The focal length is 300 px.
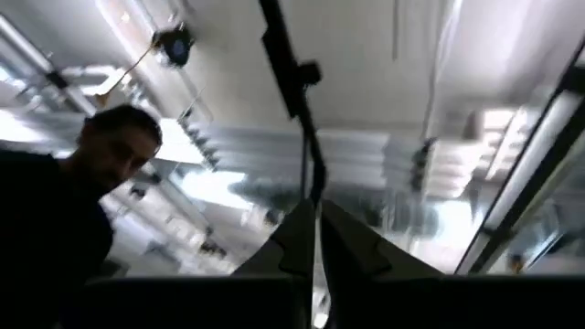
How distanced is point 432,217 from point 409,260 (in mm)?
2822

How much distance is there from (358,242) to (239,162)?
112.18 inches

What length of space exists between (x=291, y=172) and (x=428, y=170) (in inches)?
47.47

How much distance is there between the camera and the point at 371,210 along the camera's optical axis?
2766 mm

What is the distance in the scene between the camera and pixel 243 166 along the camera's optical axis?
2.926m

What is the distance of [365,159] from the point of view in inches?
86.52

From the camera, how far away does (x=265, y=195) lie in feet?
10.730

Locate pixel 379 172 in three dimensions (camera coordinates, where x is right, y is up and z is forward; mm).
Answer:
(682, -82, 2277)

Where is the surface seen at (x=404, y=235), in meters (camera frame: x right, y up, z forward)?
(1.138, -0.740, 2.961)

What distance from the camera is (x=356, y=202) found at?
2742 mm

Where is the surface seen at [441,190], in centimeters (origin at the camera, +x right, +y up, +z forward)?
(112.4, -21.6, 219.5)

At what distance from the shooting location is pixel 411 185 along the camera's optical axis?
2300 millimetres

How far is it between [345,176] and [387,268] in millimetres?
2439

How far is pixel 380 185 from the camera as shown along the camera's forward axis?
242.5 cm

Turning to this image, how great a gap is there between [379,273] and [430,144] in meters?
2.024

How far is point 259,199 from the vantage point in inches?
132.61

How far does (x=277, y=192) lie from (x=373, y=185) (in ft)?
3.668

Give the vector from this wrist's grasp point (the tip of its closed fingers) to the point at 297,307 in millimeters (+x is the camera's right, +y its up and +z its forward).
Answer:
(-10, 1, -73)

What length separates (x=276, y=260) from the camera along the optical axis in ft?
0.205
